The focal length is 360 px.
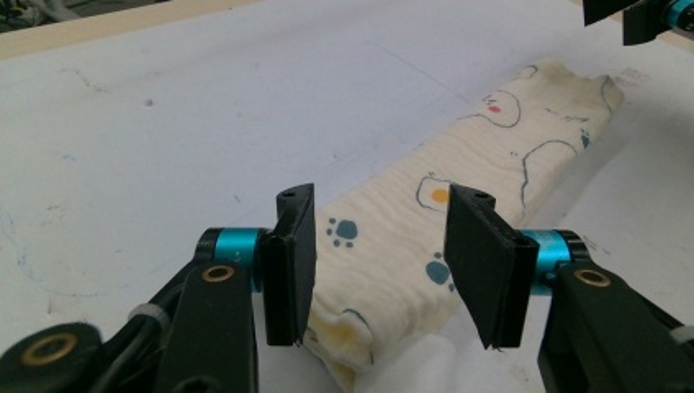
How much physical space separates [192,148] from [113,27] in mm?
164

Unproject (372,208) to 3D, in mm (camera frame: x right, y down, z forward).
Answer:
(12, 6, 174)

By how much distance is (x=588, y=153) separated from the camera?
262mm

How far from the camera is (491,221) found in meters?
0.078

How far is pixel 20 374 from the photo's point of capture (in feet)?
0.159

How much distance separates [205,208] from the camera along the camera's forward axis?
18.5cm

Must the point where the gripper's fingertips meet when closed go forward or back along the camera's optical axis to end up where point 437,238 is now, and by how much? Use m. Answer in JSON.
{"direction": "forward", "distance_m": 0.047}

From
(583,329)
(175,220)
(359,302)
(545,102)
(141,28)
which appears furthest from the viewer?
(141,28)

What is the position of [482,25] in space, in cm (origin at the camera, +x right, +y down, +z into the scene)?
(14.6, -18.6, 38.4)

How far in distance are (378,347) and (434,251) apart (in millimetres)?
52

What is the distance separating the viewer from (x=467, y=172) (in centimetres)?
19.6

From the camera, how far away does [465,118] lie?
0.232 metres

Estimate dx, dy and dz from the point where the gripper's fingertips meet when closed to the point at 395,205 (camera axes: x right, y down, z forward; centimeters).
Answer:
(1.4, -0.3, 6.2)

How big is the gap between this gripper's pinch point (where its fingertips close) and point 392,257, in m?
0.042

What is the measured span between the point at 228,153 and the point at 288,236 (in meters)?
0.152

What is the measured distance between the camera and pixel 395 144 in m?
0.238

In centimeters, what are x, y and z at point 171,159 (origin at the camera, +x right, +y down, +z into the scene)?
(-10.1, -2.1, 20.3)

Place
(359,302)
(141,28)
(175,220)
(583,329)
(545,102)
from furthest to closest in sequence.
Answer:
(141,28)
(545,102)
(175,220)
(359,302)
(583,329)

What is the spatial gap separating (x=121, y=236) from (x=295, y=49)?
204 mm

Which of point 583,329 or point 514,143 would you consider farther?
point 514,143

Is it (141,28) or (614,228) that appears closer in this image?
(614,228)

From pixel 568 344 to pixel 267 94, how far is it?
0.236m

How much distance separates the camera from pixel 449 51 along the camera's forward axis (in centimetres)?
33.4

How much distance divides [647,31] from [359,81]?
190 mm

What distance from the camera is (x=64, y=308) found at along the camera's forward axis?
145 millimetres

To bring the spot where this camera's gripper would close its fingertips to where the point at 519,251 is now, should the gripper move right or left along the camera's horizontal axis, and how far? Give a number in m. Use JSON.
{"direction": "right", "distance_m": 0.023}

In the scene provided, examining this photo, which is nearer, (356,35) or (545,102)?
(545,102)
